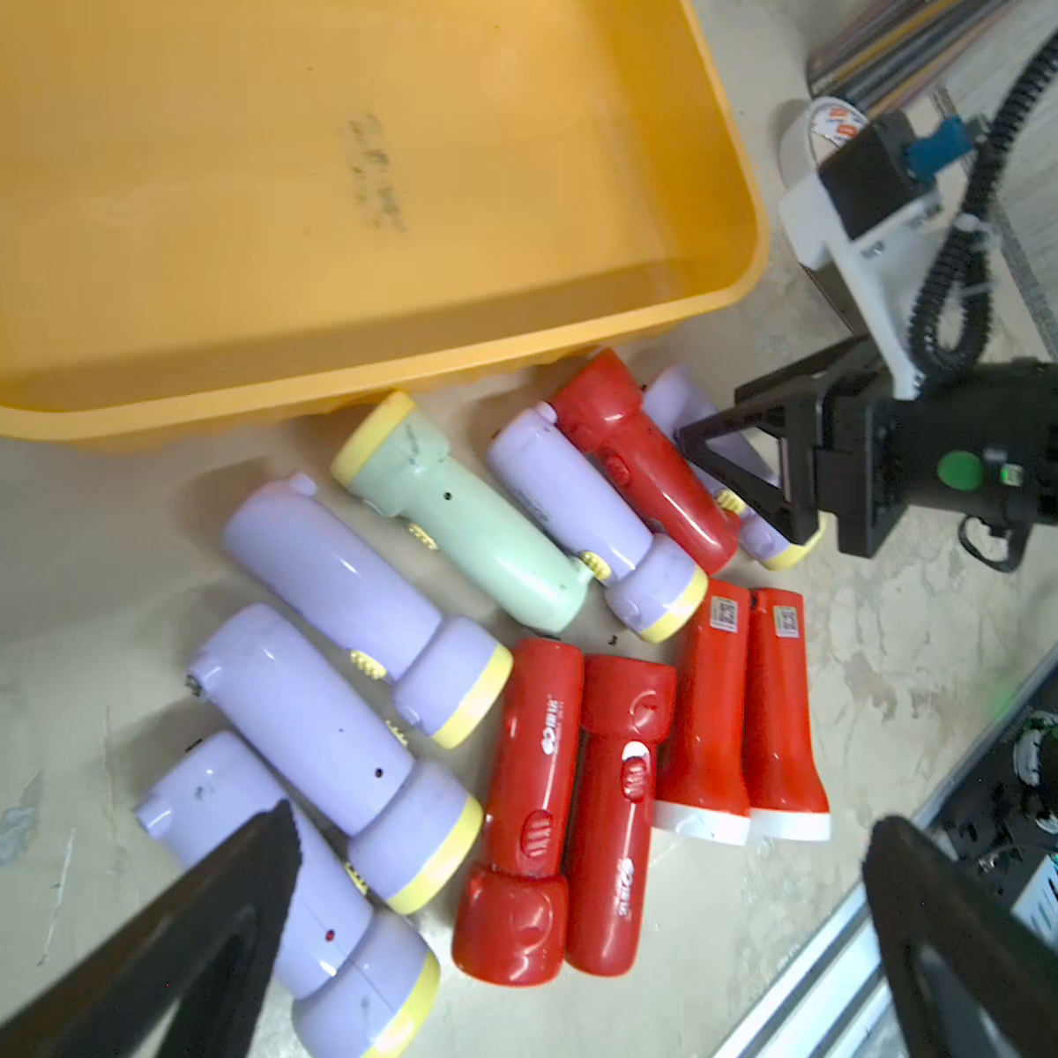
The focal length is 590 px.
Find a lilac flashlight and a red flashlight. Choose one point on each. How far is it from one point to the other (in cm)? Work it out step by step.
Lilac flashlight: at (657, 585), depth ≈ 27.3 cm
Red flashlight: at (605, 424), depth ≈ 28.8 cm
Offset in the image plane ≈ 7.5 cm
Depth offset = 28.8 - 27.3 = 1.5 cm
Straight-line distance = √(offset in the image plane² + depth offset²) = √(7.5² + 1.5²) = 7.6 cm
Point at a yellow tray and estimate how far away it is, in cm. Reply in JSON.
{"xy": [140, 214], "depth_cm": 25.0}
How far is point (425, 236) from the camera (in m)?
0.299
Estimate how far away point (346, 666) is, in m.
0.253
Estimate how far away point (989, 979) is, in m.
0.070
